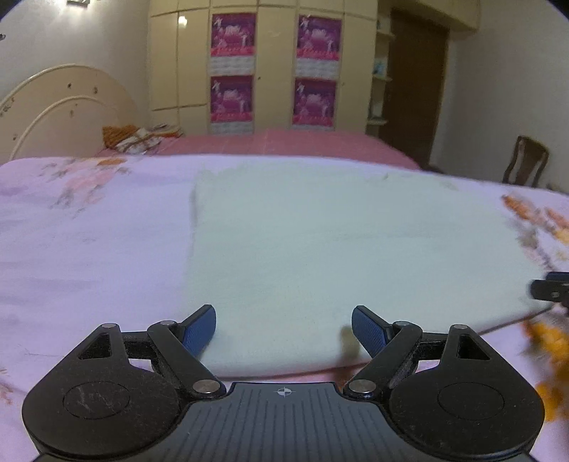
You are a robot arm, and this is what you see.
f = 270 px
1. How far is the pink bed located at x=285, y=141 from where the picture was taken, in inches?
~59.9 inches
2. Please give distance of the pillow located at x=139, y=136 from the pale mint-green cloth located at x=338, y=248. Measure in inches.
~67.4 inches
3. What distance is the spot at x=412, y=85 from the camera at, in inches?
~95.5 inches
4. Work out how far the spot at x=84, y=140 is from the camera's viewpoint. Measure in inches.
~43.1 inches
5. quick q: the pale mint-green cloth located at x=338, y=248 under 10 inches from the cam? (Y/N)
Y
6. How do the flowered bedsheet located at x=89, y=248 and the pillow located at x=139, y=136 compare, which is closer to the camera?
The flowered bedsheet
